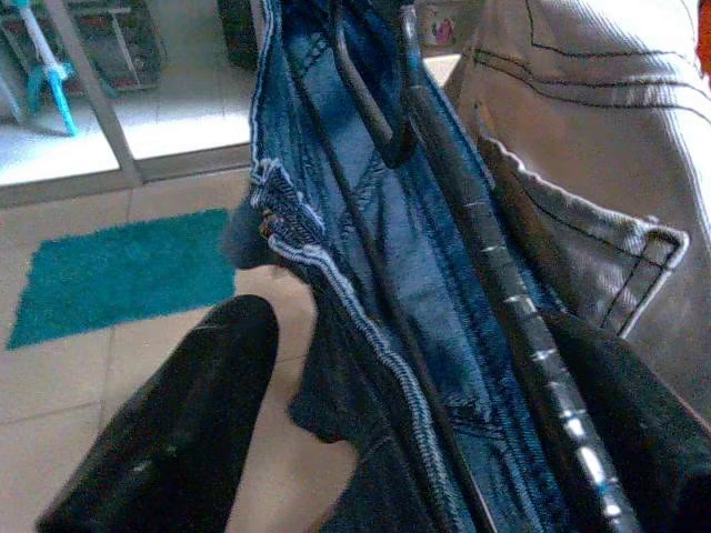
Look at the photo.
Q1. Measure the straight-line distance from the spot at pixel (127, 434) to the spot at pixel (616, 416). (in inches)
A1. 2.8 in

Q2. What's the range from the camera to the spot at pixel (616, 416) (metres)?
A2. 0.068 m

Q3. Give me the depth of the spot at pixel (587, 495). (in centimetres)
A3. 6.1 cm

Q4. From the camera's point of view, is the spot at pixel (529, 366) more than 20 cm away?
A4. No

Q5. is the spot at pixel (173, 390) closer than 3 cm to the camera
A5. No

